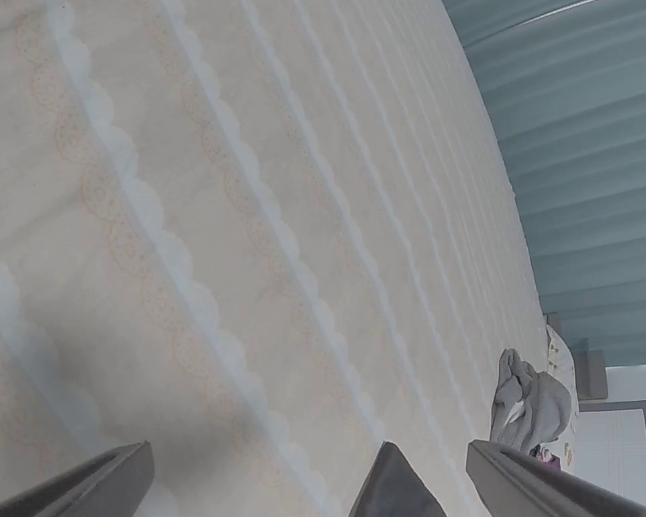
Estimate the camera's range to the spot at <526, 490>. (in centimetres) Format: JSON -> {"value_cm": 5.9}
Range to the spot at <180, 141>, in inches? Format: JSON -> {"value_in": 7.0}
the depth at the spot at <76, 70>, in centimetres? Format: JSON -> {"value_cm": 13.6}
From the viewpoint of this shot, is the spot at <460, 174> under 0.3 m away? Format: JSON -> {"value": false}
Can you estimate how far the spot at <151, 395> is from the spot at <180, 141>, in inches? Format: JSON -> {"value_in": 5.2}
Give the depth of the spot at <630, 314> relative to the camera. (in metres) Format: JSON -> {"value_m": 1.352}
